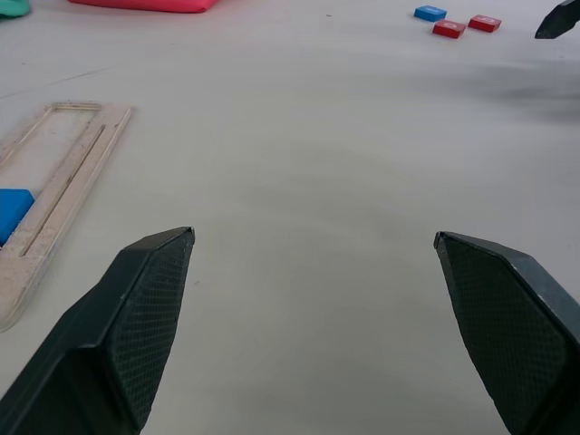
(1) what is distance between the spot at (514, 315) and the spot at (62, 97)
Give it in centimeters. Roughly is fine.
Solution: 31
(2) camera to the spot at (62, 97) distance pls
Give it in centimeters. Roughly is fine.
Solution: 27
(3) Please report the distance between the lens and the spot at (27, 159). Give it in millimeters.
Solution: 212
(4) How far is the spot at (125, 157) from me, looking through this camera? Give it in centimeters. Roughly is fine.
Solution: 22
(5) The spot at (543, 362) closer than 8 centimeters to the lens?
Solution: Yep.
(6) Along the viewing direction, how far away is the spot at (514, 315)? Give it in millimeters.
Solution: 67
